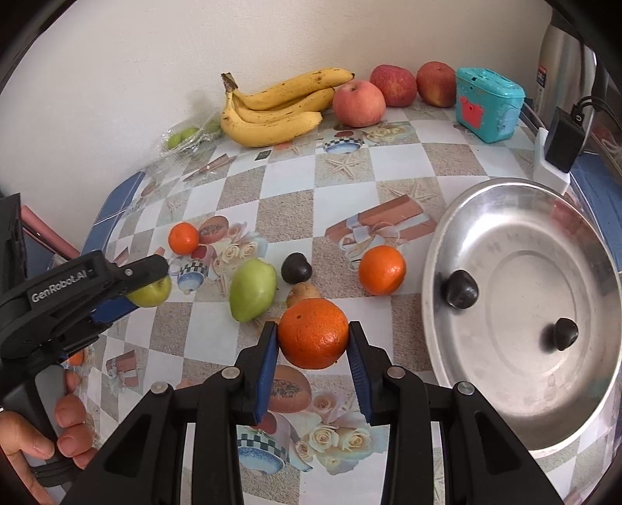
If you set aside whichever of the orange seen at (311,332) and the green fruit seen at (253,284) is farther from the camera, is the green fruit seen at (253,284) what remains?
=> No
If the orange seen at (311,332) and the green fruit seen at (253,284) were towed in a line straight toward the camera, would the green fruit seen at (253,284) be in front?
=> No
